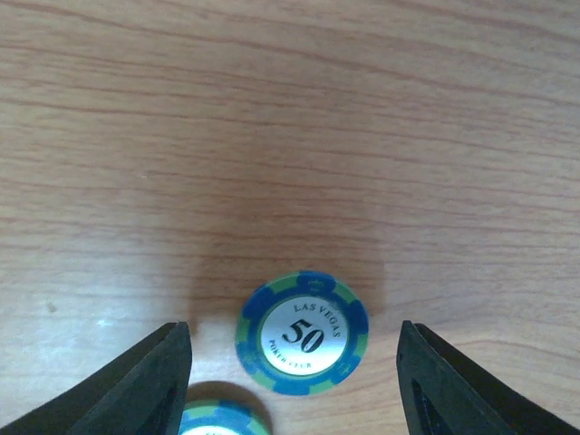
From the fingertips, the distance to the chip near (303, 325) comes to 0.8cm.
